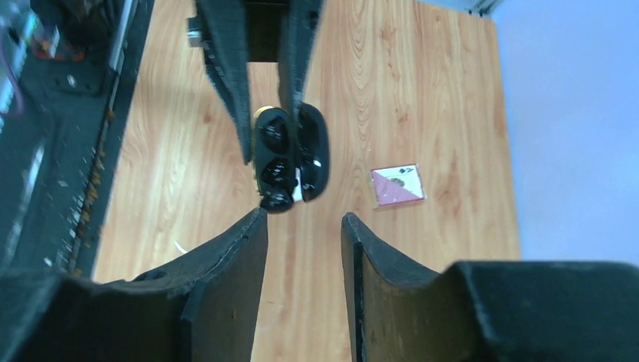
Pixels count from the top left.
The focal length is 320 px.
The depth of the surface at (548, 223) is 56.0 centimeters.
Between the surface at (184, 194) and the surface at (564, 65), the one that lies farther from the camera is the surface at (564, 65).
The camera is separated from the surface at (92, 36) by 47.9 centimeters.
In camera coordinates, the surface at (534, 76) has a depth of 62.7 centimeters.
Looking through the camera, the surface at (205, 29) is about 18.2 centimeters away.
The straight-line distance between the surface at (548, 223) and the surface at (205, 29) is 62.5 centimeters.
